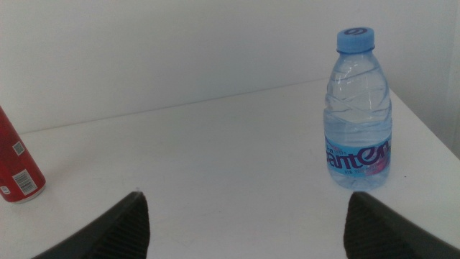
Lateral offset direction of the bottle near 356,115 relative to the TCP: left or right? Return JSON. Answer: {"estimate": "right"}
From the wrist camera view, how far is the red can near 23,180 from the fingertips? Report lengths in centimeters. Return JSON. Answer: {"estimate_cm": 44.0}
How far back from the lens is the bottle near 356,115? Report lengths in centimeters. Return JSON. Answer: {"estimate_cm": 30.2}
